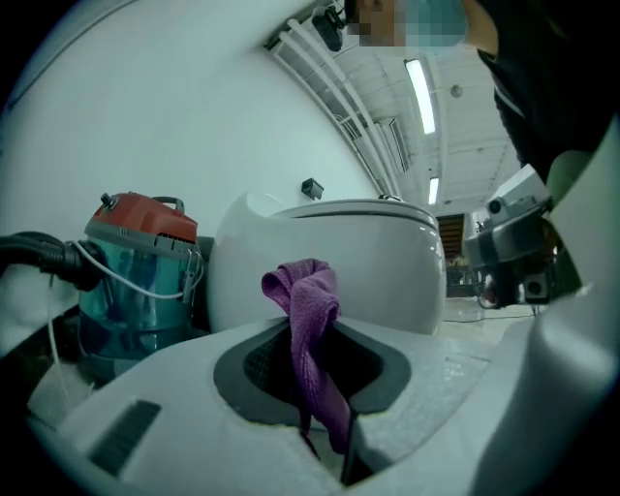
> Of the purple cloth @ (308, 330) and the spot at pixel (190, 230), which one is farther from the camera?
the spot at pixel (190, 230)
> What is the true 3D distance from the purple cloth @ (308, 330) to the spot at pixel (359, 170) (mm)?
about 2896 millimeters
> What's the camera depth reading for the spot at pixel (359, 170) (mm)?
about 2426 millimeters
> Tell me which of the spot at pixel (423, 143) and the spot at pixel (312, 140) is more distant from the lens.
the spot at pixel (423, 143)
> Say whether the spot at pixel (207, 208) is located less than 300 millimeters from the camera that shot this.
no
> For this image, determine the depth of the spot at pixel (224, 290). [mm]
about 297 millimeters
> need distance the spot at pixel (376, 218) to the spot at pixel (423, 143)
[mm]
about 3460 millimeters
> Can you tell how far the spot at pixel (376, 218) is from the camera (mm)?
about 194 millimeters
